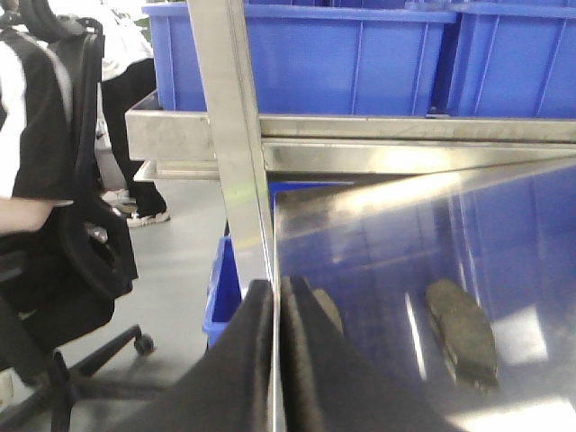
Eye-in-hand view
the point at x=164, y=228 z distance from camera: 232 cm
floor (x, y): x=184, y=286
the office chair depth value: 88 cm
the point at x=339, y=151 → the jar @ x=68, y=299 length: no jar in this image
